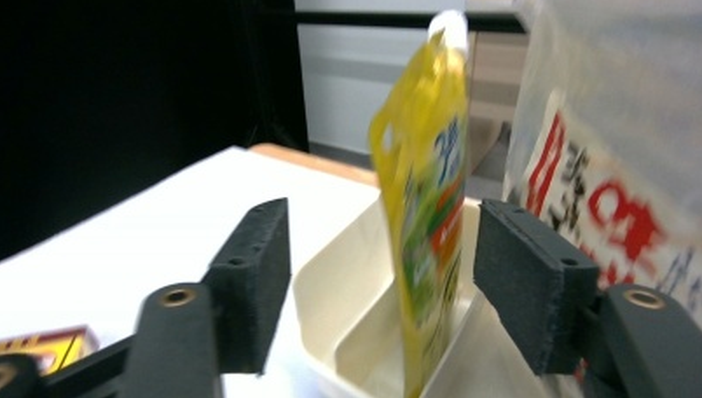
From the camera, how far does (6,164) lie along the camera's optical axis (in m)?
1.082

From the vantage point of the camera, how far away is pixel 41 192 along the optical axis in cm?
117.9

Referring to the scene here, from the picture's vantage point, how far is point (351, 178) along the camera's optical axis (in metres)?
0.513

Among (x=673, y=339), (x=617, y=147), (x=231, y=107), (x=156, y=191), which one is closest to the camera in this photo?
(x=673, y=339)

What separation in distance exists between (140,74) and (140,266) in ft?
3.776

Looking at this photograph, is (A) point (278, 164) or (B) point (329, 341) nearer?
(B) point (329, 341)

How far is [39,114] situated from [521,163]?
54.12 inches

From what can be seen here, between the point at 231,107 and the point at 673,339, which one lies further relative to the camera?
the point at 231,107

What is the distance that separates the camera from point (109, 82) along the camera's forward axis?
122.0 cm

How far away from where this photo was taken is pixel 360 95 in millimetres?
1566

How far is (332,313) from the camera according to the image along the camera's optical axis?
26.4cm

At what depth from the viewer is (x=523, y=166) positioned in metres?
0.184

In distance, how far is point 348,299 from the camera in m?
0.278

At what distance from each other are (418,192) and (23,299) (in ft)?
1.312

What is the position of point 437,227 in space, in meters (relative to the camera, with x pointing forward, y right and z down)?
(0.151, 0.034, 0.011)

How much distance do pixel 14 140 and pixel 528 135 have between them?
1.388m

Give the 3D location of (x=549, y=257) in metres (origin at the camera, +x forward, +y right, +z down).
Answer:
(0.073, 0.038, 0.011)

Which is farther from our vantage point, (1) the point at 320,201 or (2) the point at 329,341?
(1) the point at 320,201

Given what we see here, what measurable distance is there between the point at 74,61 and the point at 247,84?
0.528 meters

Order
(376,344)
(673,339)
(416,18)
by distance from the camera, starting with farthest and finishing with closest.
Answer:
(416,18), (376,344), (673,339)

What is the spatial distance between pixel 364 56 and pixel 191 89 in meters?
0.671

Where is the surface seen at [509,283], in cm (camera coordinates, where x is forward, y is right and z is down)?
(8.4, 3.5, 1.9)

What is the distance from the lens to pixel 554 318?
7.0 cm
